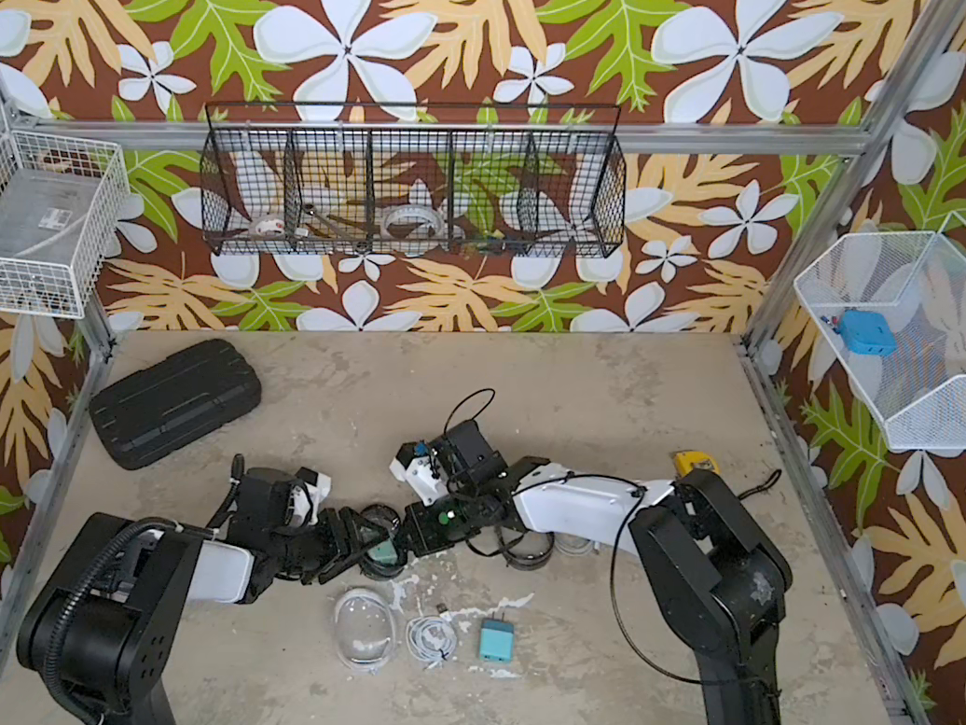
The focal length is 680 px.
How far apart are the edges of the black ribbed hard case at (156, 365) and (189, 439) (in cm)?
14.2
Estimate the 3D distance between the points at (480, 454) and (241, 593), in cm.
31.1
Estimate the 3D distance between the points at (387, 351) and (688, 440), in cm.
52.6
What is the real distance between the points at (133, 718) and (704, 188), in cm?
101.7
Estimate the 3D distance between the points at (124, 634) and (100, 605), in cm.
4.0
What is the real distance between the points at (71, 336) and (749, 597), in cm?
109.7
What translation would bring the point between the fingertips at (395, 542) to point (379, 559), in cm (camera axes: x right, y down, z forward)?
-2.2, 1.6, -3.3
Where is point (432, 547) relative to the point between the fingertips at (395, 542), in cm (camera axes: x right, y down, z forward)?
4.6, -1.3, -9.7
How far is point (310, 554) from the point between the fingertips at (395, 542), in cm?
15.3
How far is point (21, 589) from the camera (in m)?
0.982
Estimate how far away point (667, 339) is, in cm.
124.9
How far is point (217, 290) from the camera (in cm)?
119.4
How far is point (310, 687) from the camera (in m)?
0.856
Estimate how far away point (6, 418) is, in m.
0.978
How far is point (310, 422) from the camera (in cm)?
111.8
